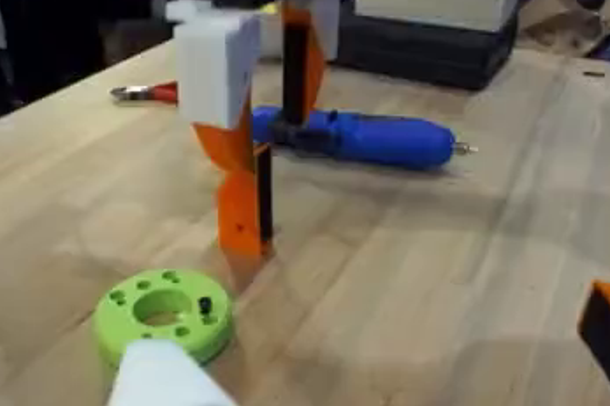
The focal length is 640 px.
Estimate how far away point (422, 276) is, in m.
0.477
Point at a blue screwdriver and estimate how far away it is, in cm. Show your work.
Pixel: (398, 141)
Endpoints: (359, 160), (364, 115)
Span in pixels = √((364 − 359)² + (160 − 115)²) = 45 px
Real span ≈ 4.3 cm
Distance = focal length × real span / span in pixels = 640 × 4.3 / 45 = 61.2 cm
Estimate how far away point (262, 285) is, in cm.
47.0
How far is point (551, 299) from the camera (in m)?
0.456
